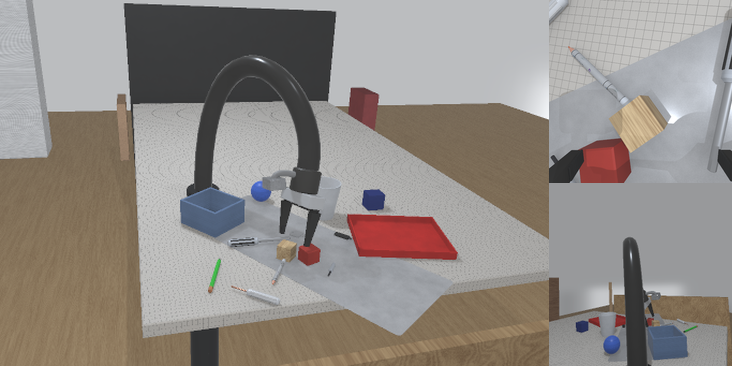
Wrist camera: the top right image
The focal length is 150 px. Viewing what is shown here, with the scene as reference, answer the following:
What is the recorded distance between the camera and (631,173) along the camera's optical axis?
154 mm

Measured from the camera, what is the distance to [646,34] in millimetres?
157

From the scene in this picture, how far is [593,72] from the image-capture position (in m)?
0.161

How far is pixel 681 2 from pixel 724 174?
163 millimetres

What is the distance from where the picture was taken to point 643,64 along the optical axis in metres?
0.155

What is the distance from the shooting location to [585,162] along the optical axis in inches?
5.10

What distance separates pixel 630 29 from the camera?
6.37 inches

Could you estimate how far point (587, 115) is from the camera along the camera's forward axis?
0.169 metres

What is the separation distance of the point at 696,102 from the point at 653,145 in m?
0.058

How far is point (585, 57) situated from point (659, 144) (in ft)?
0.399

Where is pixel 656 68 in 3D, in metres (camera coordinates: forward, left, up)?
(0.152, -0.015, 0.022)

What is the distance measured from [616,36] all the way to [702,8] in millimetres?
89

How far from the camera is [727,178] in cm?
13.1

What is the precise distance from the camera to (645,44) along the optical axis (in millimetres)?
157

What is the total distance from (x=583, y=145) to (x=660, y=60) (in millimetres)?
122

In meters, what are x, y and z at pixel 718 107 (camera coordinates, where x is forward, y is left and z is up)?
(0.135, -0.070, -0.014)

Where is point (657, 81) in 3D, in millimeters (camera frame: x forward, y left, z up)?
(151, -16, 10)
